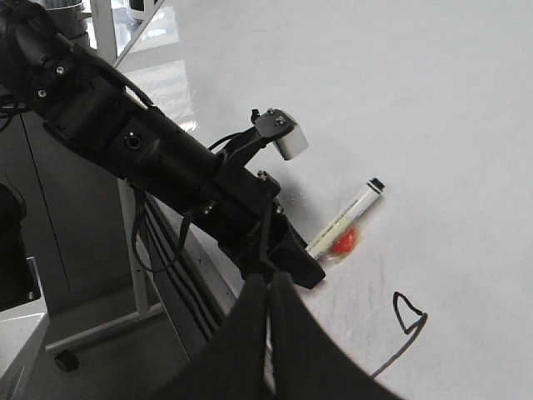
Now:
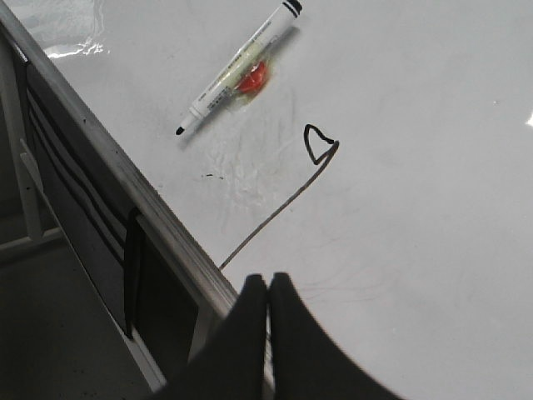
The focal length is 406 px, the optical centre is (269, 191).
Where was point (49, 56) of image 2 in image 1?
hidden
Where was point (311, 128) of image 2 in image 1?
[399, 296]
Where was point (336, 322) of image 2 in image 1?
out of view
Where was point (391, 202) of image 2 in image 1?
[481, 385]
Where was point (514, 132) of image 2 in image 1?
out of view
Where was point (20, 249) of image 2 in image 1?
[129, 322]
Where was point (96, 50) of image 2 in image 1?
hidden
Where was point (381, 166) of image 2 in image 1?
[470, 346]
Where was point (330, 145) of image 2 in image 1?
[418, 316]
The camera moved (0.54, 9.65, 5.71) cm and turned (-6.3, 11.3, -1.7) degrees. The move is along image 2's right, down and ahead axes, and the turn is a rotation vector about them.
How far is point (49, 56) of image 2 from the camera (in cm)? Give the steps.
Same point in image 1: hidden, so can't triangulate
Depth ≈ 47.1 cm
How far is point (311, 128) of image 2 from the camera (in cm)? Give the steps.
Same point in image 1: (399, 296)
Lens distortion: small
Corrected for the turn = (399, 296) rotated by (6.3, -11.3, 1.7) degrees = (311, 249)
Disparity in y = 249 - 128 = 121 px
Pixels from centre = 249 - 191 = 58 px
Depth = (focal length × move down - pixels from centre × move ahead) / disparity = (406 × 9.65 - 58 × 5.71) / 121 = (3917.9 - 331.18) / 121 = 3586.72 / 121 = 29.6 cm
